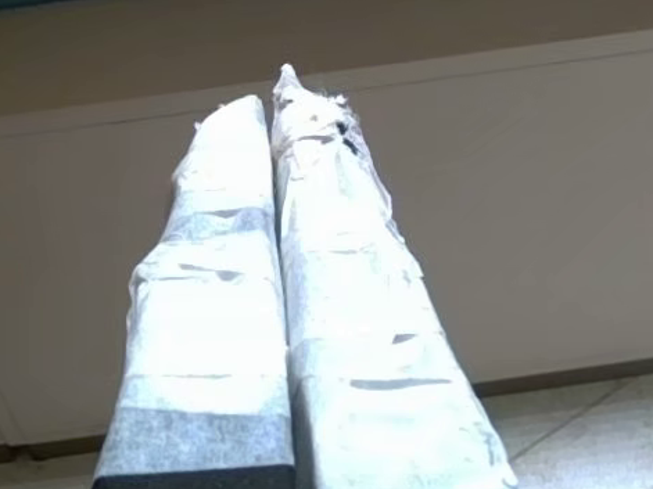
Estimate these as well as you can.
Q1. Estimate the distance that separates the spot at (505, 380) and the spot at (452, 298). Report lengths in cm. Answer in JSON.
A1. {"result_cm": 17}

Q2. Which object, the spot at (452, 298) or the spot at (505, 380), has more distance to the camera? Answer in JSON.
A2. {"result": "spot at (505, 380)"}

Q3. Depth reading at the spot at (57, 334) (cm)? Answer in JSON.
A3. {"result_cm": 60}

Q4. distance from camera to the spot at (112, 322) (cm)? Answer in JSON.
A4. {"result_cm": 61}

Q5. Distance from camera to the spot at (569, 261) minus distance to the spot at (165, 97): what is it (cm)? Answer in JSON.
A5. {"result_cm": 21}

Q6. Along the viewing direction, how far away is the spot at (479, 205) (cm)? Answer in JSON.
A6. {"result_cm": 59}

